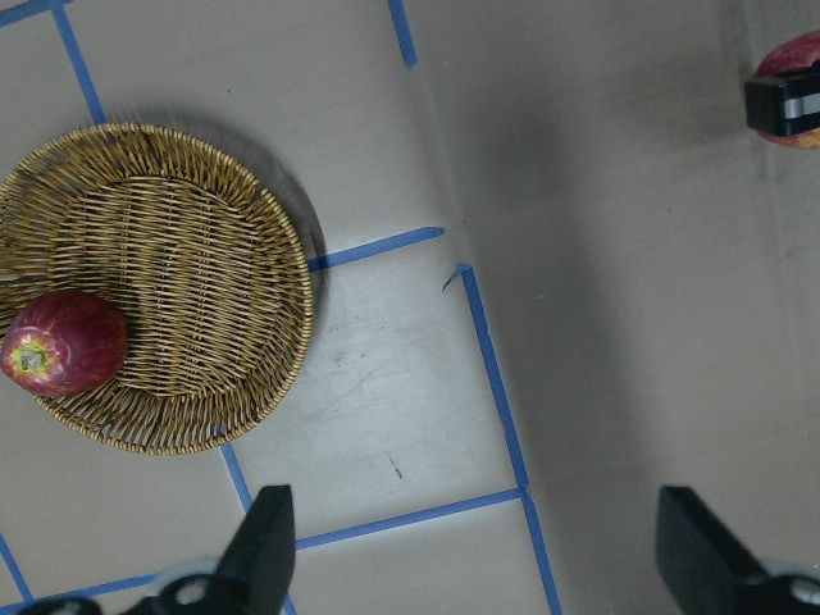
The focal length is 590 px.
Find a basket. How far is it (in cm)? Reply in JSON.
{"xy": [141, 217], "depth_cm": 44.9}
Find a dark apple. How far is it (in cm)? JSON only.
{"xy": [67, 342], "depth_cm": 40.8}
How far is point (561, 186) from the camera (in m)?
0.45
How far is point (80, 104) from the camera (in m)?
0.44
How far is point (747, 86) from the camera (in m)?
0.34
